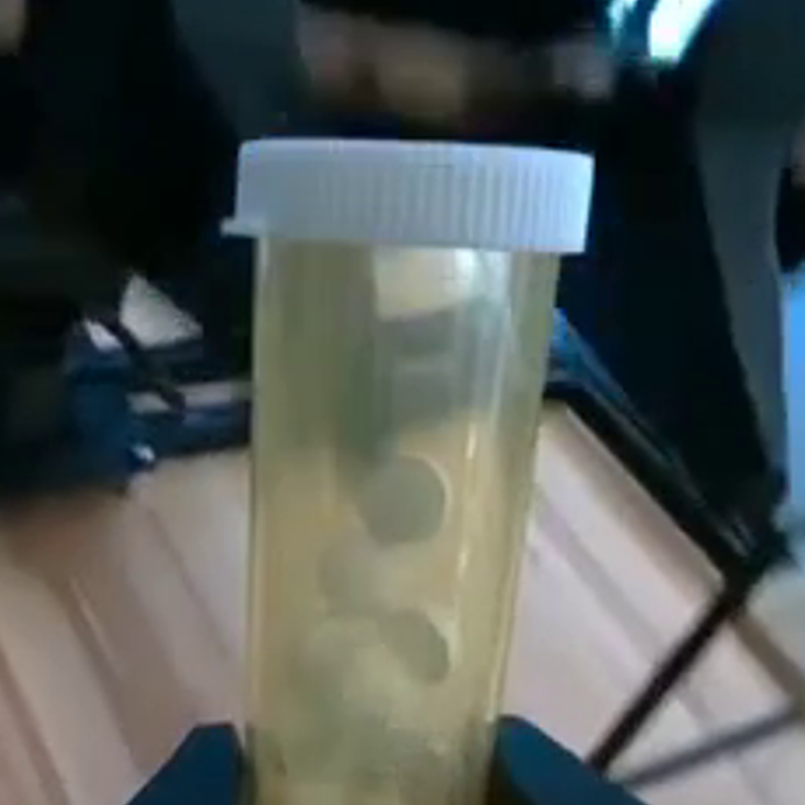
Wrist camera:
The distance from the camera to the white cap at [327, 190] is 8.7 centimetres.
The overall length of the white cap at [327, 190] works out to 2.8 centimetres.
